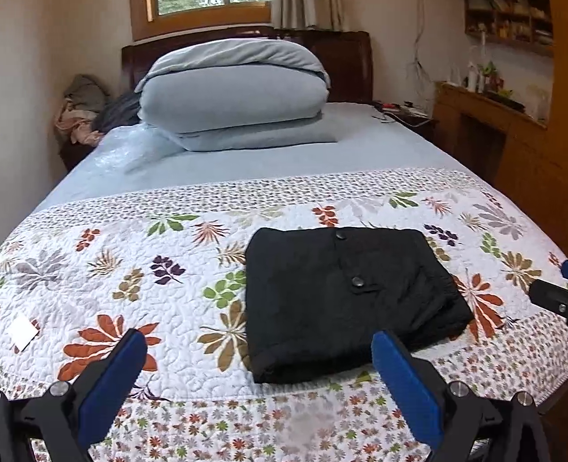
The z-distance from the camera to the bed at column 239, row 171 is 0.935 m.
In this photo, of point column 275, row 438 and point column 389, row 124, the one closer to the camera is point column 275, row 438.
The 3D distance between point column 110, row 50 and the bed at column 239, row 171 comes to 1.767 m.
The camera's distance to point column 110, row 50 comes out to 1.474 m.
Point column 297, row 382 has a depth from the camera of 0.310 m.
The camera's distance to point column 62, row 150 comes out to 1.520 m.
From where the picture was taken, point column 257, row 364 is about 0.280 m away.
The real-world distance between point column 62, row 150 and point column 179, row 411 is approximately 2.158 m.
